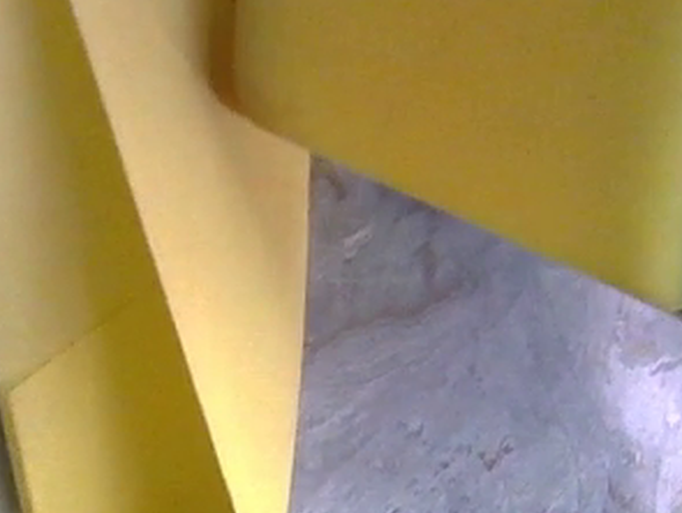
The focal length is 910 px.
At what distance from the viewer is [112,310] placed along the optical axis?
7.7 cm

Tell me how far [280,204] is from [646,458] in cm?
21.6

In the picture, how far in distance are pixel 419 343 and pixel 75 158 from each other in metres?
0.075

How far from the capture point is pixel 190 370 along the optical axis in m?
0.084

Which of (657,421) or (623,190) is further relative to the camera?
(657,421)

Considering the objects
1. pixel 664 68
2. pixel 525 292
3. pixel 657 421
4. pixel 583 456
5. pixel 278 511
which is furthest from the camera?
pixel 657 421

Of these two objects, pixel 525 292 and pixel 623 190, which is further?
pixel 525 292

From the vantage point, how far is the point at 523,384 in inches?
6.92

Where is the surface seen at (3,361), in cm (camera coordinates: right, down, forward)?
(-2.7, 0.8, 7.0)

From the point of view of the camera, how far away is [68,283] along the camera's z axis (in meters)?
0.073

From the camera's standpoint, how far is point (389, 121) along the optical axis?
71 millimetres

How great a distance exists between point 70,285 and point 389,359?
0.206 ft

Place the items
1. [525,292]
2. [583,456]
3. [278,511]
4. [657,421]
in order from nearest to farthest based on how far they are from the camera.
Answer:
[278,511], [525,292], [583,456], [657,421]

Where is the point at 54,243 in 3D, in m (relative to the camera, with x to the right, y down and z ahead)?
(-0.023, -0.001, 0.071)

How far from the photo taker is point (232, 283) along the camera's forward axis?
3.50 inches

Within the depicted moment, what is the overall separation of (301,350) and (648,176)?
5.1 cm

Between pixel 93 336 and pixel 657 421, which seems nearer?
pixel 93 336

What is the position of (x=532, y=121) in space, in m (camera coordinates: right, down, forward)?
(0.013, -0.009, 0.066)

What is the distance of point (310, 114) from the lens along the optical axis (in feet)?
0.242

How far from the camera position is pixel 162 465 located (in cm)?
8.4

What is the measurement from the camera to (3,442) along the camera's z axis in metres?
0.072

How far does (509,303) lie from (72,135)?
0.350ft
